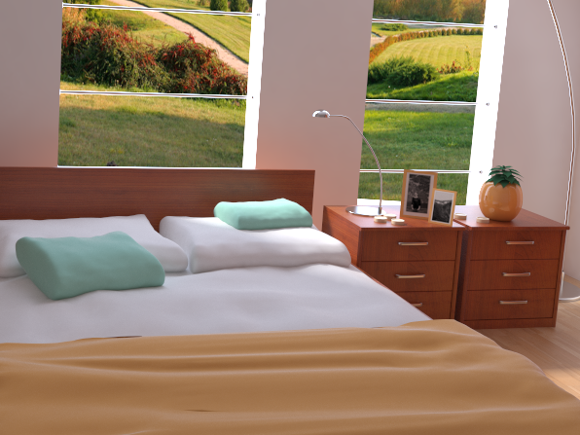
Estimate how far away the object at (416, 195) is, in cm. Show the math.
Opposite edges: (420, 170), (416, 217)
Physical size ~ 19.2 cm
Size in the image = sqrt((420 - 416)**2 + (217 - 170)**2) = 47 px
Focal length ~ 860 px
Distance from the camera = focal length * physical size / size in the image = 860 * 19.2 / 47 = 351.3 cm
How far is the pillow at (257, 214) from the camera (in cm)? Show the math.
Opposite edges: (215, 217), (309, 212)
Physical size ~ 37.2 cm
Size in the image = sqrt((309 - 215)**2 + (217 - 212)**2) = 94 px
Distance from the camera = focal length * physical size / size in the image = 860 * 37.2 / 94 = 340.3 cm
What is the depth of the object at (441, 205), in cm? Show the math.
Opposite edges: (446, 190), (441, 224)
Physical size ~ 13.5 cm
Size in the image = sqrt((446 - 441)**2 + (224 - 190)**2) = 34 px
Distance from the camera = focal length * physical size / size in the image = 860 * 13.5 / 34 = 341.5 cm
